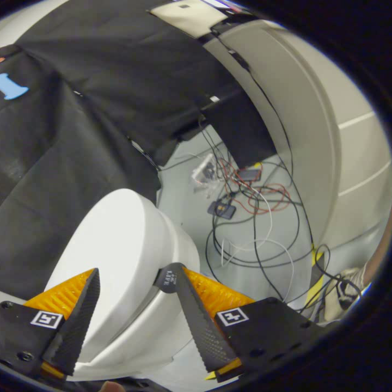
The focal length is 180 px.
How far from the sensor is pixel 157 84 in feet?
2.792

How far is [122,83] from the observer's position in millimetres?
803

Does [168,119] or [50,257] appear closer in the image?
[50,257]

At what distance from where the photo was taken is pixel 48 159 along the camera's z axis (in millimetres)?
557

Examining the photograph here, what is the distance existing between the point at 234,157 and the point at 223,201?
0.681 ft

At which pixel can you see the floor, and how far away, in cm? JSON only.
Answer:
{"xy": [180, 206], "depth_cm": 84.4}

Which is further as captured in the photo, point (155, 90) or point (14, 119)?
point (155, 90)

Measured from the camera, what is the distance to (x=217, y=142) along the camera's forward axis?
38.44 inches

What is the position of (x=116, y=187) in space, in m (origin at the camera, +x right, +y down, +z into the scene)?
(-0.394, -0.052, 0.830)

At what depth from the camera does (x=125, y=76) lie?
2.523ft

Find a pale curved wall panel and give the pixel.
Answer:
[305,125]

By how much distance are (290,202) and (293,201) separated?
0.013m

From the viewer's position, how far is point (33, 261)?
0.398 metres

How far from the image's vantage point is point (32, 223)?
439 millimetres

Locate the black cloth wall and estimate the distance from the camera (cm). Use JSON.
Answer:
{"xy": [32, 163], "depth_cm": 48.7}

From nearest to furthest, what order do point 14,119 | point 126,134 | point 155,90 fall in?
point 14,119
point 155,90
point 126,134

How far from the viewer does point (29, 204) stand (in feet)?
1.460

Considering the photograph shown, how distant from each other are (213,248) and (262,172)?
36.5 cm

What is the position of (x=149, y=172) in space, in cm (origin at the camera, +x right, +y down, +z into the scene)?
(-28.0, -16.5, 106.1)

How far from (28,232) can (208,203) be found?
726mm

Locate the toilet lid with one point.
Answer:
(119,250)
